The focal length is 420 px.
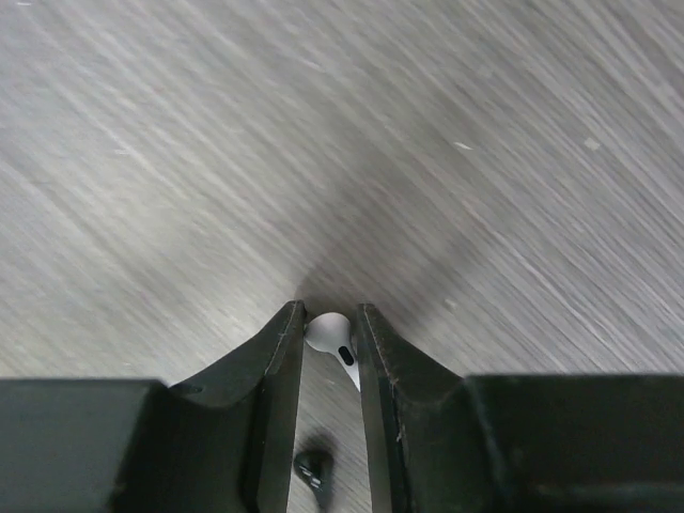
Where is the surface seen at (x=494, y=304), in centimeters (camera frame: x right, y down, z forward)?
(5.6, 1.5, 14.7)

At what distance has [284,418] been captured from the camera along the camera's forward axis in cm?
9.7

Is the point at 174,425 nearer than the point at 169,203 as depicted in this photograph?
Yes

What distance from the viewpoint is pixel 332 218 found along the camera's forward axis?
5.76 inches

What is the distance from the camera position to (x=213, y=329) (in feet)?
0.510

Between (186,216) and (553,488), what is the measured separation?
14.2 centimetres

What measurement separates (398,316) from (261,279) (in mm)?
51

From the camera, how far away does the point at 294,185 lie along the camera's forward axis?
0.145 meters

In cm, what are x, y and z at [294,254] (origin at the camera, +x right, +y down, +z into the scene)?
(-1.5, -0.2, 14.9)

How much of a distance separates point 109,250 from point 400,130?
113 millimetres

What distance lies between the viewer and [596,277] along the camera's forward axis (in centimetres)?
14.4

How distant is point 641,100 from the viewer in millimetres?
134

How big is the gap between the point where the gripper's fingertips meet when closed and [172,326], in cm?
6.0

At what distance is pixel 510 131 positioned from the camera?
0.138 m

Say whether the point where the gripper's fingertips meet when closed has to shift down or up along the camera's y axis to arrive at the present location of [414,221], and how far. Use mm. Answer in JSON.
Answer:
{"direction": "up", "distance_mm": 31}

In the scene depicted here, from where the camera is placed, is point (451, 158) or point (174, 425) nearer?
point (174, 425)

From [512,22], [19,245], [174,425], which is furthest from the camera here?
[19,245]

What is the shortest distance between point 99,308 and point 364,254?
10.2 centimetres

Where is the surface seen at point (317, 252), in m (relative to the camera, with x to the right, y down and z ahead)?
(-0.006, -0.003, 0.149)

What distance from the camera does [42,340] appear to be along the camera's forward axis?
161 millimetres

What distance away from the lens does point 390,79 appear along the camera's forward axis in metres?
0.138

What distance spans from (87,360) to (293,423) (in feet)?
0.315

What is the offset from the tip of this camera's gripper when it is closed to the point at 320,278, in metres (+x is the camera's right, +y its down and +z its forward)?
(-0.004, -0.012, 0.001)

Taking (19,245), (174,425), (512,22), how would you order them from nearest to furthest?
(174,425), (512,22), (19,245)

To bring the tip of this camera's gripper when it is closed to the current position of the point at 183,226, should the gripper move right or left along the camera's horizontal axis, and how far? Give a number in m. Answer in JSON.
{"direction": "left", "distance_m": 0.053}

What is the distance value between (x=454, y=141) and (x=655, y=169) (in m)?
0.067
